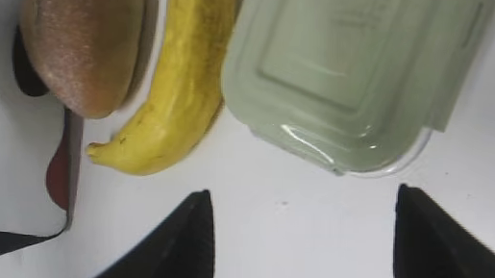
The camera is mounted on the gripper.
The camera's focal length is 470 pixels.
Turning the photo upside down by flipping it top to bottom, on which side would the lunch box at pixel column 372, row 35 appear, left or right? Answer: right
With the picture turned half a revolution, where would the gripper lie relative to the banana, right or left? Answer: left
Which side border of the image, right or left, has more space between it and the lunch box at pixel column 372, row 35? Answer: left
